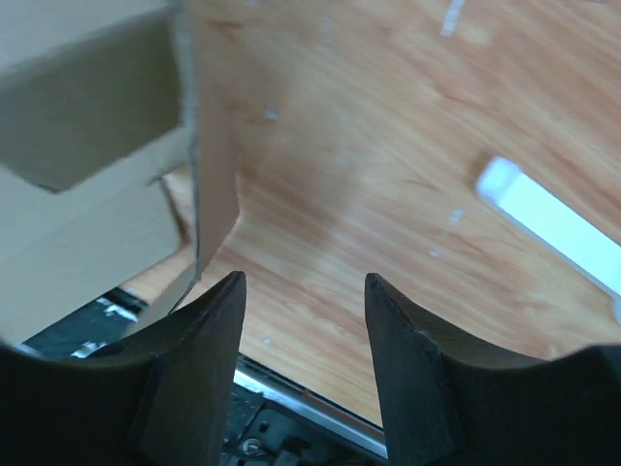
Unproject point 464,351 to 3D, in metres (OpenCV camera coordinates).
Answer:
(0.031, 0.024, 0.074)

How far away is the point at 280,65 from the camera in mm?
264

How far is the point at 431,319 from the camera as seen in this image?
0.095 m

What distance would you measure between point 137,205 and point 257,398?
17.8 cm

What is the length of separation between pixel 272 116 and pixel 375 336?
0.627ft

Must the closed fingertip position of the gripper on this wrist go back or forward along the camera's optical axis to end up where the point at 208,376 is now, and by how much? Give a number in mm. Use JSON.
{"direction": "back", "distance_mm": 55}

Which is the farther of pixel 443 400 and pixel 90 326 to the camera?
pixel 90 326

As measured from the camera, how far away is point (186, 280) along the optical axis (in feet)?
0.913

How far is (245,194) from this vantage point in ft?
0.910

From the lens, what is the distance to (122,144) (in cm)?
13.7

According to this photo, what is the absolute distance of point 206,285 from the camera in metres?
0.286

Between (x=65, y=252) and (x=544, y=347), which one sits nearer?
(x=65, y=252)

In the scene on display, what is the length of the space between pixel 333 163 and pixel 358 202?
0.113 ft

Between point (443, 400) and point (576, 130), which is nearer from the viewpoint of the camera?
point (443, 400)

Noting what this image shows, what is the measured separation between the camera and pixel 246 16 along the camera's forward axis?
0.846 feet

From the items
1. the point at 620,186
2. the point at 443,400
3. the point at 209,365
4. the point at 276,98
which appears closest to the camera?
the point at 443,400

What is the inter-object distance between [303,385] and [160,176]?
0.196 metres

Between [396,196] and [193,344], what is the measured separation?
0.226 metres

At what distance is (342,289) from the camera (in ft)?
0.960

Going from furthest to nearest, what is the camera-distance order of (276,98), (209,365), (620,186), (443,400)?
(620,186)
(276,98)
(209,365)
(443,400)

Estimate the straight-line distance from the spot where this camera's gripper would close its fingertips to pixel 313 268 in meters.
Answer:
0.140

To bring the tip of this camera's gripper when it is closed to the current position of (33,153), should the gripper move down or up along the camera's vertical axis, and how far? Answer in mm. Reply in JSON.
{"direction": "up", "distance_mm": 43}

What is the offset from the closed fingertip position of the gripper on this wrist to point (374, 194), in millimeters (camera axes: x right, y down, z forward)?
(56, -46, 133)

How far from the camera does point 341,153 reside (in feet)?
0.906

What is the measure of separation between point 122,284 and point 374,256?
19.1 centimetres

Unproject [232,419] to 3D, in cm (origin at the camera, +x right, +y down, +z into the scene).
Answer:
(-6.1, 15.3, 30.4)

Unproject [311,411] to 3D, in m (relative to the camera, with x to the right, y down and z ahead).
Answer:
(0.003, 0.147, 0.306)
